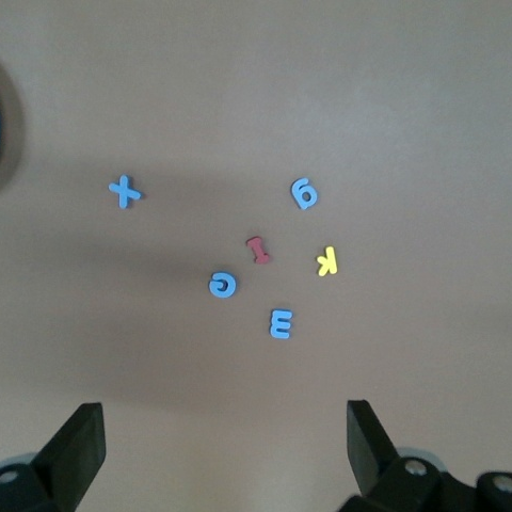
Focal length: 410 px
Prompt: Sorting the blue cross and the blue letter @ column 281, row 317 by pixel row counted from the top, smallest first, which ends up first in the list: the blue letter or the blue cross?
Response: the blue cross

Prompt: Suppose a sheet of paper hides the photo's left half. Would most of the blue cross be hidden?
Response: yes

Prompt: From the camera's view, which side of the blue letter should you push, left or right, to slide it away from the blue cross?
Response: left

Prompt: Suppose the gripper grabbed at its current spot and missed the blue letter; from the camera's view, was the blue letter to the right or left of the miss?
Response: right

